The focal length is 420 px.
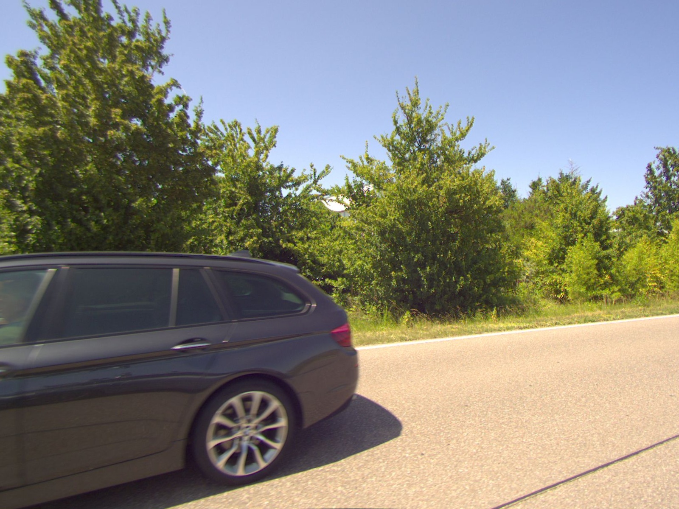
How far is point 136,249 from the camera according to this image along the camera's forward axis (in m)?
9.62

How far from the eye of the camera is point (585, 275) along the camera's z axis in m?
17.1

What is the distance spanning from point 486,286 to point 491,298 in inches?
26.2

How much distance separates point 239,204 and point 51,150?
22.0 feet

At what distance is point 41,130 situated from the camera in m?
9.46

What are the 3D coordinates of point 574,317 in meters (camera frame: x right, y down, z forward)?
(5.89, 1.53, 10.22)

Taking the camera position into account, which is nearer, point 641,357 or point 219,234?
point 641,357

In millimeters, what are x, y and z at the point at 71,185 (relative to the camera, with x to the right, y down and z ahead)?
(-5147, -1271, 8284)

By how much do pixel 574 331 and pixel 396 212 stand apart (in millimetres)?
6115

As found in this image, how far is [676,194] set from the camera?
24200 mm

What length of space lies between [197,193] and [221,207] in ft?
19.3

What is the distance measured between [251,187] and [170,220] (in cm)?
640

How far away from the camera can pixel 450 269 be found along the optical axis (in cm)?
1298

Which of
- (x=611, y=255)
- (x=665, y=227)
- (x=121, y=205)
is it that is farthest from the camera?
(x=665, y=227)

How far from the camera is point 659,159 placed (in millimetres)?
23861

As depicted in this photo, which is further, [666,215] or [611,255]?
[666,215]

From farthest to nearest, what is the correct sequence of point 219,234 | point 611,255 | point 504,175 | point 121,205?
point 504,175, point 611,255, point 219,234, point 121,205

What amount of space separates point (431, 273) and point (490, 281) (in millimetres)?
2984

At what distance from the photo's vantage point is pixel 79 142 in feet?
27.9

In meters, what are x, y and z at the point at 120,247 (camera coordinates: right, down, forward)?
(-4.71, -0.15, 9.22)

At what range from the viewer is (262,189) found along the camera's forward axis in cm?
1547

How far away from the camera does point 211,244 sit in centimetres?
1410
